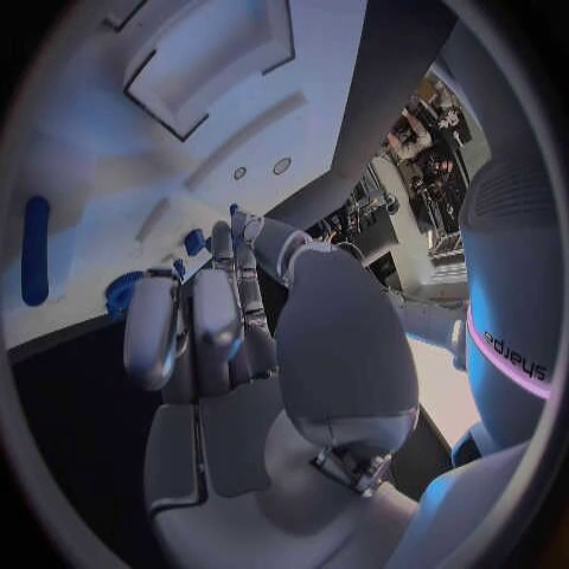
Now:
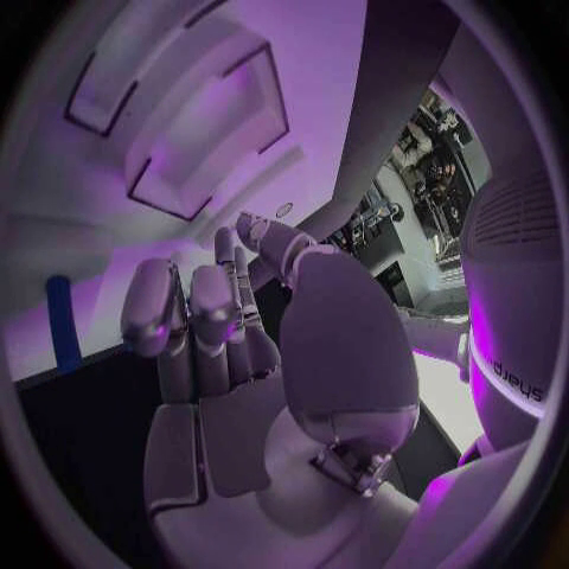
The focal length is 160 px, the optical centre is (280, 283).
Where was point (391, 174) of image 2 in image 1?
[388, 166]
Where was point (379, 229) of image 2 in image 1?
[375, 218]
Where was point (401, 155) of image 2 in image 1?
[399, 147]
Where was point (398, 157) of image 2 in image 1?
[396, 149]
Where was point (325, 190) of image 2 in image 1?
[324, 155]
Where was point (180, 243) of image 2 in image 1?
[170, 184]
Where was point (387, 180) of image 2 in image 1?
[383, 171]
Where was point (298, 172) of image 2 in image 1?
[298, 123]
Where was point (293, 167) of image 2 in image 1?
[294, 116]
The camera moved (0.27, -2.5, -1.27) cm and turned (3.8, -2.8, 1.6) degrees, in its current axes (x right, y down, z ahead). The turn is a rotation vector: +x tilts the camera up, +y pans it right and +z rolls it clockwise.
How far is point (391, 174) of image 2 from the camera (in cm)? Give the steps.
Match in image 1: (388, 166)
Lens distortion: too large to triangulate
Depth: about 253.4 cm
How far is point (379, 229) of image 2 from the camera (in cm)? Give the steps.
Match in image 1: (375, 218)
Lens distortion: too large to triangulate
Depth: about 140.3 cm
